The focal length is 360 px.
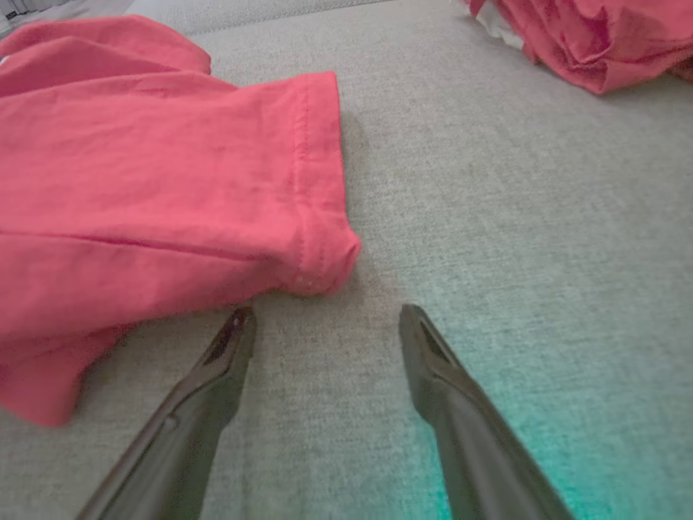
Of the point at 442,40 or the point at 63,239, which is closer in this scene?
the point at 63,239

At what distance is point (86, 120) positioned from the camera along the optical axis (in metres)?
0.121

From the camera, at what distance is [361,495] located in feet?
0.256

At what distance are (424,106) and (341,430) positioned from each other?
0.143 meters

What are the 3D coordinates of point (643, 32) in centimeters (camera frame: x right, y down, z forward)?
(12.1, -9.3, 15.3)

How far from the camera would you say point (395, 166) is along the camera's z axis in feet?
0.465

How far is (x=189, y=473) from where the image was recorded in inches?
2.36

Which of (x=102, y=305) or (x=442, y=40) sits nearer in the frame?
(x=102, y=305)

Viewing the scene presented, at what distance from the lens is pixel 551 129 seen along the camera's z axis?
0.152 metres

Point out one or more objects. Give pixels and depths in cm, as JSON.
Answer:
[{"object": "garment", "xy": [75, 202], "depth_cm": 9.7}, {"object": "sofa cushion", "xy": [545, 216], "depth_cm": 12.3}]

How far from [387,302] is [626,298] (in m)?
0.067

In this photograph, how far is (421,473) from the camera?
8.0 centimetres

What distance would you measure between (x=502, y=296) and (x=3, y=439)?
148 millimetres

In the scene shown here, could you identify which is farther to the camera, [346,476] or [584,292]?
[584,292]

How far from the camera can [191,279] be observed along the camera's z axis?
0.292ft

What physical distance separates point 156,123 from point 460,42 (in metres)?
0.175

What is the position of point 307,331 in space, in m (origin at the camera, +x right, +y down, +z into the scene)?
(-0.011, 0.021, 0.102)

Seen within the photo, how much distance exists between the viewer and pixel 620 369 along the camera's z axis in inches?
3.62
